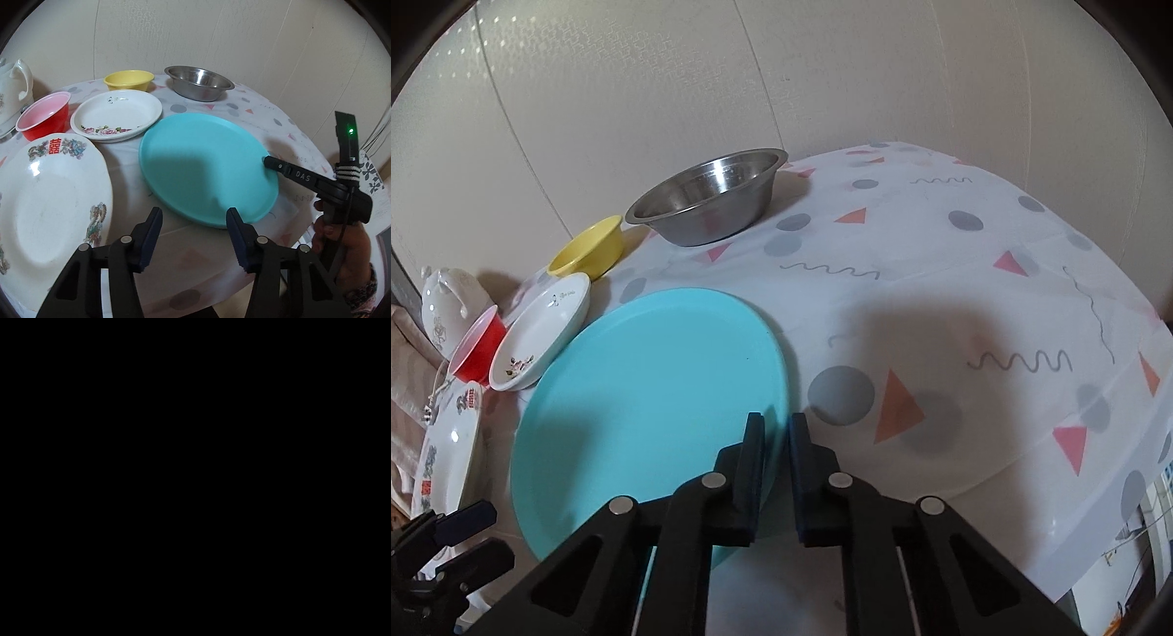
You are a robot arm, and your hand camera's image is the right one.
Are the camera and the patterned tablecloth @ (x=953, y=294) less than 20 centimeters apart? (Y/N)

Y

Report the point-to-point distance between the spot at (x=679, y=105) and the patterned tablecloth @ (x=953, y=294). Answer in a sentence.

It comes to 44.5 centimeters.

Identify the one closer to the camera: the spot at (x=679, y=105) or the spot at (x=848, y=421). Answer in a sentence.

The spot at (x=848, y=421) is in front.

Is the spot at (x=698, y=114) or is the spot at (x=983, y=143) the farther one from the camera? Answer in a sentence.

The spot at (x=983, y=143) is further.

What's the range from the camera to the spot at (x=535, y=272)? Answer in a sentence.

It's 42.3 centimeters away.

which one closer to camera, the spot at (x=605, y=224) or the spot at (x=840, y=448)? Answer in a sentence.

The spot at (x=840, y=448) sits closer.

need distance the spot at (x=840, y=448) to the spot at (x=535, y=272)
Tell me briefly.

approx 59.6 centimeters

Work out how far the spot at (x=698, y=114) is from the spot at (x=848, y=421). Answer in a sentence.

They're about 46.3 centimeters apart.

